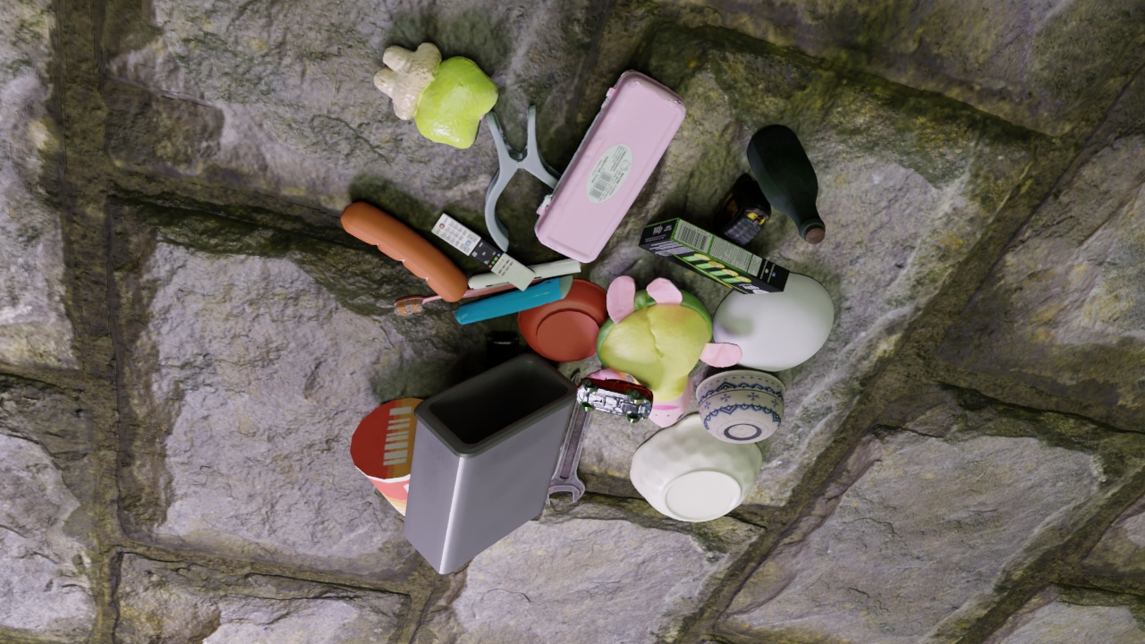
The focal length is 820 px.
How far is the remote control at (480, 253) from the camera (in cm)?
92.1
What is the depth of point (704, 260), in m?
0.898
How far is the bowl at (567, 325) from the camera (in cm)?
99.1
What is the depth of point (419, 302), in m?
0.961
